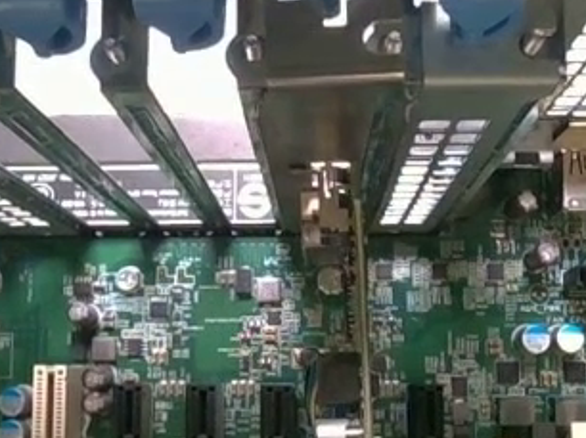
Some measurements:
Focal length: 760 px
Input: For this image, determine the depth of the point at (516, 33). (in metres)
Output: 0.111 m.
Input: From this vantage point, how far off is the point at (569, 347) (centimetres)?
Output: 20.3 cm.
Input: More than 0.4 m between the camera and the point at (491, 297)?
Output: No.
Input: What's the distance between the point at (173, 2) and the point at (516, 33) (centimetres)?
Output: 4.8 cm.
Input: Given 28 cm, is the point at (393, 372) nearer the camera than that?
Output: Yes.
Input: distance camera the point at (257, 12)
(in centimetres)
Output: 11.4 cm.
